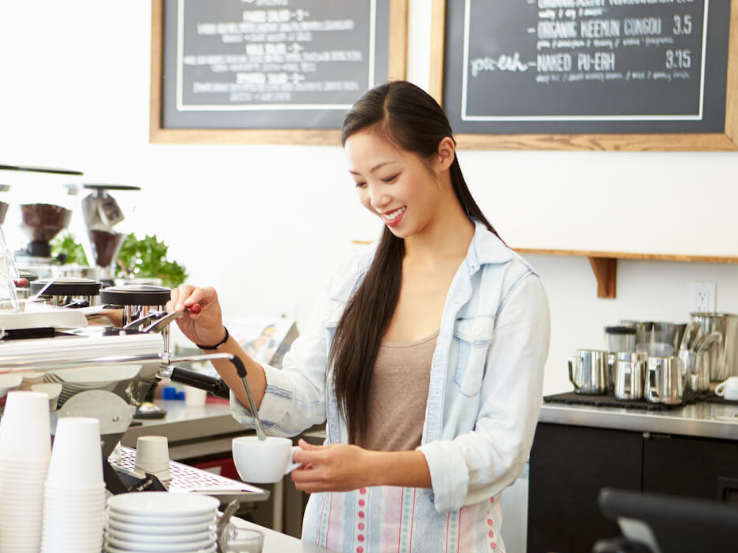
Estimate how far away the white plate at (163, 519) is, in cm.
150.5
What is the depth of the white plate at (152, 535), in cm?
151.0
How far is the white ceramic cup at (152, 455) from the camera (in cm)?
196.3
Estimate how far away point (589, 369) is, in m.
3.229
